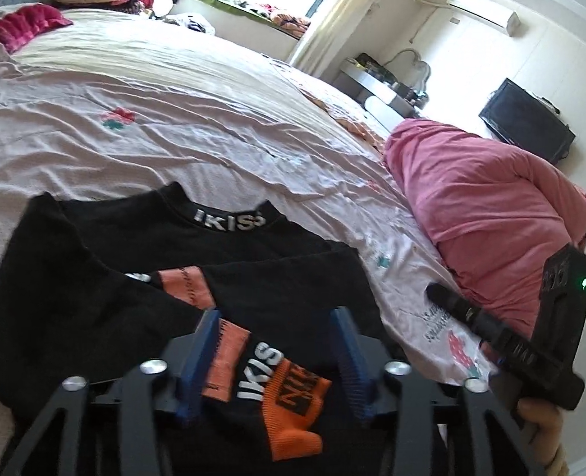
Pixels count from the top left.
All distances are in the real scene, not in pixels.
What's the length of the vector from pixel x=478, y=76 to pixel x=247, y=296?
About 2.796 m.
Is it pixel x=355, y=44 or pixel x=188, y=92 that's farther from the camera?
Pixel x=355, y=44.
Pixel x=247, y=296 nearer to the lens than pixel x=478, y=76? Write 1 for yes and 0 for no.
1
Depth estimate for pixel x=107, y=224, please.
About 0.221 m.
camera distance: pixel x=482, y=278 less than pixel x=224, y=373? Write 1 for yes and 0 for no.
0
